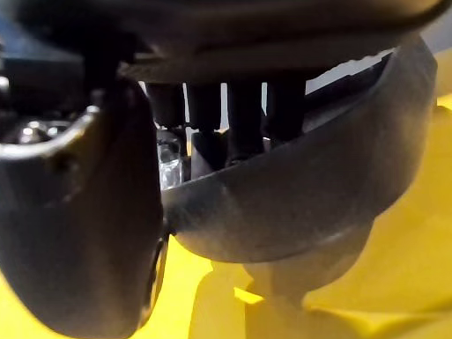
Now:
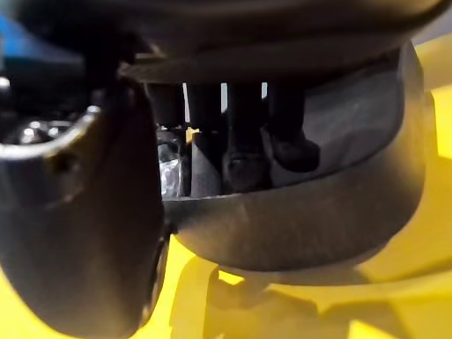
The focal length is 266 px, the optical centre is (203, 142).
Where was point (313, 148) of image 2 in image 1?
on the gripper
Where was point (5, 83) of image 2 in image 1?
on the gripper
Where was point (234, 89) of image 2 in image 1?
on the gripper
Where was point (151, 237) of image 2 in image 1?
on the gripper
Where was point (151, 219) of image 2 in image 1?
on the gripper
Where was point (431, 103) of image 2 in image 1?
hidden
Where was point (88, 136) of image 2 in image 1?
on the gripper
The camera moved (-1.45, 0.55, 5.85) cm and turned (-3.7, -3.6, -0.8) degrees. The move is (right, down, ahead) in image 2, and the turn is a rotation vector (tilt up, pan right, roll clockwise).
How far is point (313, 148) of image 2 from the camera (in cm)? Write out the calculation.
In image 1: it moves with the camera, so can't triangulate
Depth by eye ≈ 9.5 cm
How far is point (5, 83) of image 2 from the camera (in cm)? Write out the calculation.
In image 1: it moves with the camera, so can't triangulate
Depth by eye ≈ 5.5 cm
